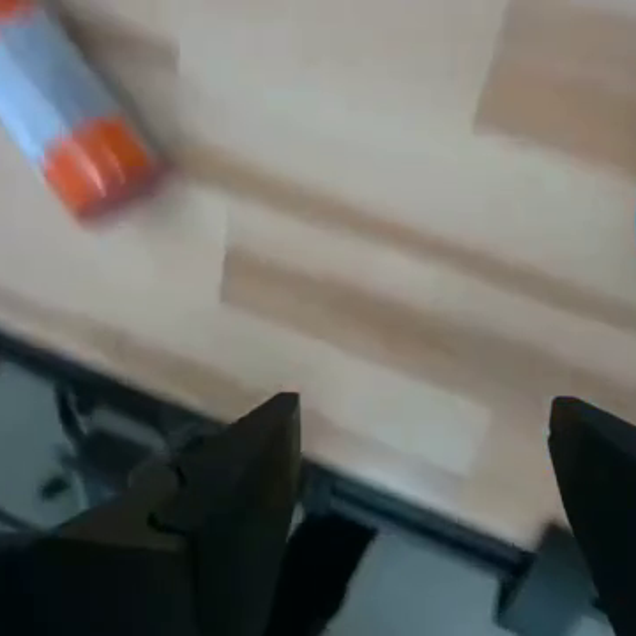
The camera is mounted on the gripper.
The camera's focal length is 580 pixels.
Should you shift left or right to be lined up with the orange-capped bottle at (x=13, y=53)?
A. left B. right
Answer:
A.
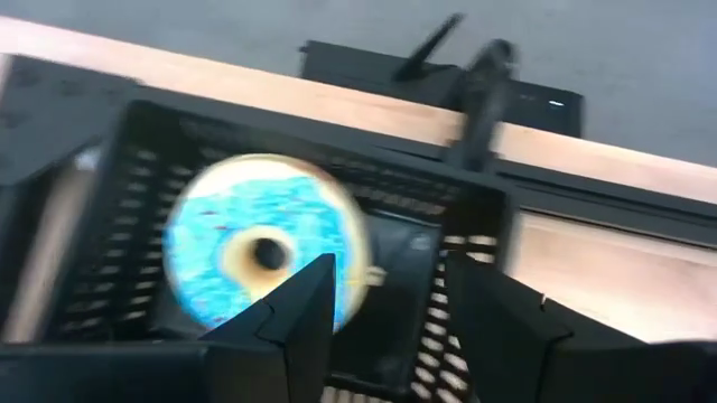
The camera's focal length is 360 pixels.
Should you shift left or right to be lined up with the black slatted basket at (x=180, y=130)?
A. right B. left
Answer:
B.
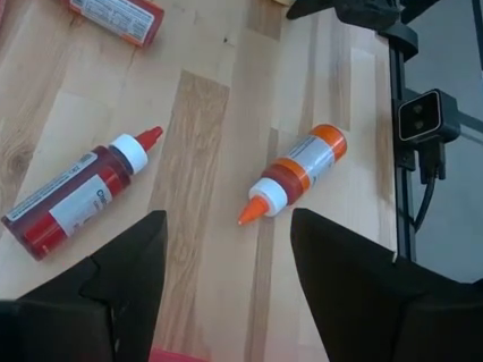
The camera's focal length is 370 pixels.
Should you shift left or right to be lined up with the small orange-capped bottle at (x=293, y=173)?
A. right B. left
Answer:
A.
